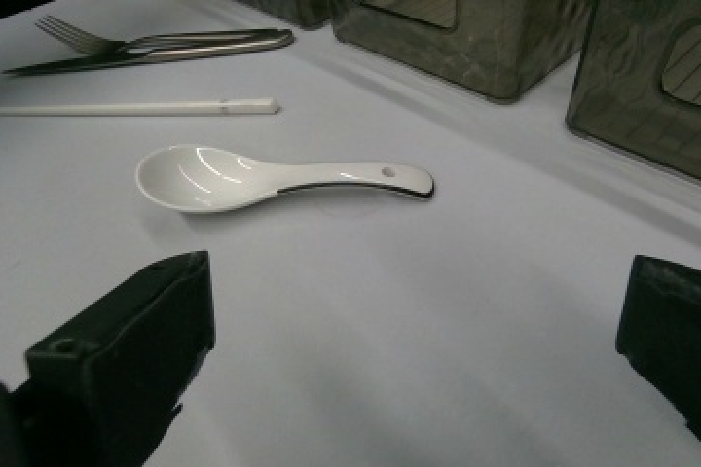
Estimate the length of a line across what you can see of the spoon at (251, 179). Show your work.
Real span: about 13.2 cm
Endpoints: (137, 179), (431, 179)
Span in the image = 431 - 137 = 294 px
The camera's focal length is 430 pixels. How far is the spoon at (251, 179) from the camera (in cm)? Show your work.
Depth = focal length * real span / span in the image = 430 * 13.2 / 294 = 19.3 cm
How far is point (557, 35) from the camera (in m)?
0.219
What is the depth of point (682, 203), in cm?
16.1
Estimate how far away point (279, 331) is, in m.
0.155
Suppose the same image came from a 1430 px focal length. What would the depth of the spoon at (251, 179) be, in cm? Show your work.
Depth = focal length * real span / span in the image = 1430 * 13.2 / 294 = 64.2 cm
